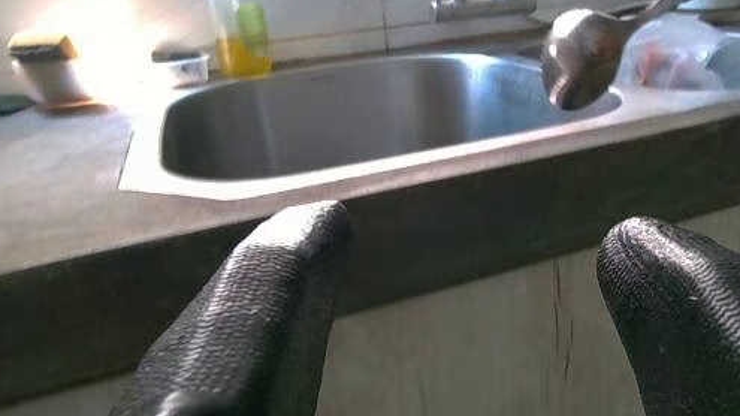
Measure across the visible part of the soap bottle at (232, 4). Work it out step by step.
Actual size ≈ 6.3 cm
Endpoints: (211, 7), (259, 1)
Size in the image = √((259 − 211)² + (7 − 1)²) = 48 px
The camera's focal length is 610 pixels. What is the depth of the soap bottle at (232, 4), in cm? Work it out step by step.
Depth = focal length × actual size ÷ size in the image = 610 × 6.3 ÷ 48 = 80.1 cm
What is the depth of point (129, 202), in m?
0.42
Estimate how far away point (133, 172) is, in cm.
47.6
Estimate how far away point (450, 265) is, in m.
0.44
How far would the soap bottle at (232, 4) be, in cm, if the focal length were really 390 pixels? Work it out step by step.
Depth = focal length × actual size ÷ size in the image = 390 × 6.3 ÷ 48 = 51.2 cm
